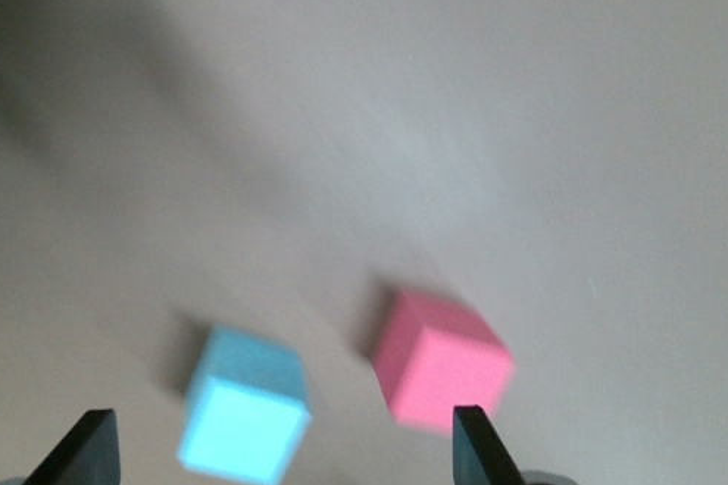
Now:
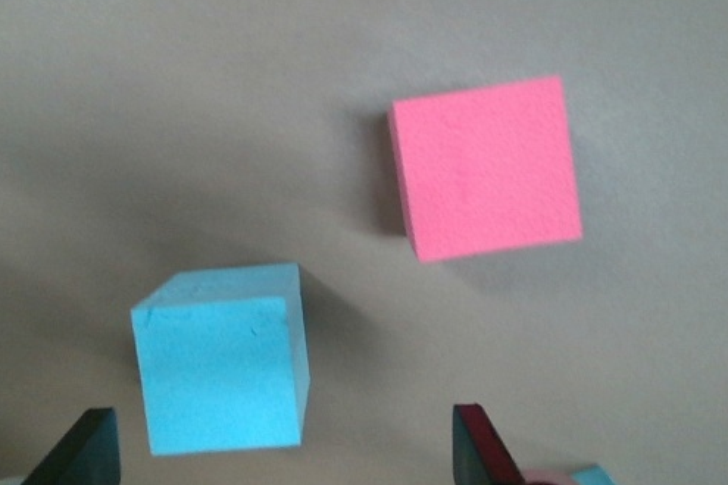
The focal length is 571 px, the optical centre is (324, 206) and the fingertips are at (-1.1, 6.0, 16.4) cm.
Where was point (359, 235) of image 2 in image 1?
[345, 353]
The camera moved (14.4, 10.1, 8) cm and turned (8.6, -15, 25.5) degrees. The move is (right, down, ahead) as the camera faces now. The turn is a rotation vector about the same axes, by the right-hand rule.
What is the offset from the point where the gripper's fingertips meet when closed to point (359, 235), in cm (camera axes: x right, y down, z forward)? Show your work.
Match in image 1: (345, 353)
Lens distortion: small
Corrected for the turn = (345, 353) rotated by (-8.6, 15, -25.5) degrees = (590, 397)
Shift in x = 590 - 359 = 231 px
Pixels from centre = 590 - 324 = 266 px
Depth = (focal length * move right - pixels from centre * move ahead) / shift = (571 * 14.4 - 266 * 8) / 231 = (8222.4 - 2128) / 231 = 6094.4 / 231 = 26.4 cm
Right of the camera = (x - centre x) * depth / focal length = (359 - 324) * 26.4 / 571 = 1.6 cm
Down from the camera = (y - centre y) * depth / focal length = (235 - 206) * 26.4 / 571 = 1.3 cm
Offset = (right, down, depth) - fingertips = (1.6, 1.3, 26.4) - (-1.1, 6.0, 16.4) = (2.7, -4.7, 10.0) cm
If I closed now, would that point be between the fingertips? no
